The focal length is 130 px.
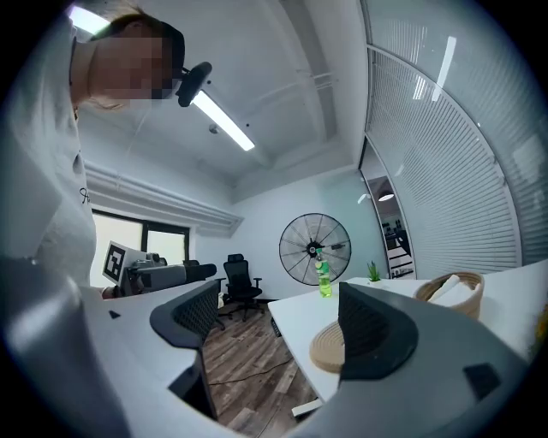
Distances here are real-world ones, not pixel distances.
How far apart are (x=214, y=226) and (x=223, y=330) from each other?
213.5 cm

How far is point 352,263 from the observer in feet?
6.395

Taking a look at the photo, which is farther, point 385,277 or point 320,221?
point 385,277

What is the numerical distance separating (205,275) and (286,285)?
2.455 meters

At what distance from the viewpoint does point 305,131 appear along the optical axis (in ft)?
8.311

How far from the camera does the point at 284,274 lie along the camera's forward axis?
2.418 metres

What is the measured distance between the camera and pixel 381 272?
171.2cm

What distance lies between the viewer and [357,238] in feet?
6.533

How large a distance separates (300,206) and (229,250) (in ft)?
6.578

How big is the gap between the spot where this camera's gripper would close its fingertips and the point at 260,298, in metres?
2.938

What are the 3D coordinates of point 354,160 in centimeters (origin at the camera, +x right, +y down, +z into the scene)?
(154.1, -113.9, 212.8)

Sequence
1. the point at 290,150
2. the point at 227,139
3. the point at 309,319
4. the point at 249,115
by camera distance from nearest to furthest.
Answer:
the point at 309,319, the point at 249,115, the point at 227,139, the point at 290,150

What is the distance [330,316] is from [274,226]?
237.0 cm

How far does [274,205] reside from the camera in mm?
2824

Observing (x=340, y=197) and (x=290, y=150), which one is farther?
(x=290, y=150)

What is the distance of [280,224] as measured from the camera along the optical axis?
2.662m

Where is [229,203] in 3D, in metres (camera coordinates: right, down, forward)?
(-1.209, -0.437, 3.316)

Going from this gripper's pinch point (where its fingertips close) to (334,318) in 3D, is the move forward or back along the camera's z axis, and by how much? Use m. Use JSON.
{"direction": "forward", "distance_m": 0.237}

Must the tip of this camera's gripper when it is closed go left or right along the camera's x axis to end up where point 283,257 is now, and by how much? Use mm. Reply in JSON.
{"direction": "right", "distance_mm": 110}

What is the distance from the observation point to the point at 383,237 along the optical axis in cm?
180.1

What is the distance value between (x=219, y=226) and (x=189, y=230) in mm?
727

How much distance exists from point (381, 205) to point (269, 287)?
255.2cm

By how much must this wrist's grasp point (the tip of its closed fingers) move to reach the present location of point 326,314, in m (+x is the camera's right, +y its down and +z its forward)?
(0.195, 0.289, 0.281)

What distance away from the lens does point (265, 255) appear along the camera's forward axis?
8.771ft

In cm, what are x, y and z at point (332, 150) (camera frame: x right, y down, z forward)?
(128.6, -152.5, 253.7)

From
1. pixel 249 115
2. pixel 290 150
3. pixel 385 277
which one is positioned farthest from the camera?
pixel 290 150

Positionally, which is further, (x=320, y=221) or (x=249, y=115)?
(x=249, y=115)
